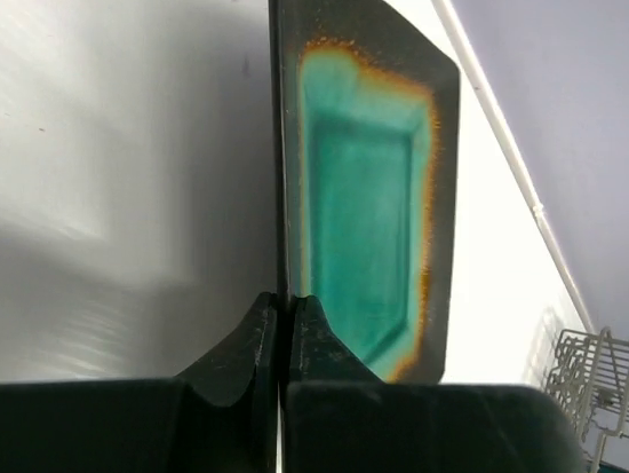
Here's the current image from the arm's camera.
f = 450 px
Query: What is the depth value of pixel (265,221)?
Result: Around 7.8 inches
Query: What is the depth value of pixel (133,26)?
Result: Around 5.9 inches
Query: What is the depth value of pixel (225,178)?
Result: Around 7.1 inches
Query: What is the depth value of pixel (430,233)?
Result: Around 10.5 inches
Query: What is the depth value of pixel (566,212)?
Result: Around 21.0 inches
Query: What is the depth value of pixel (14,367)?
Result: Around 5.1 inches
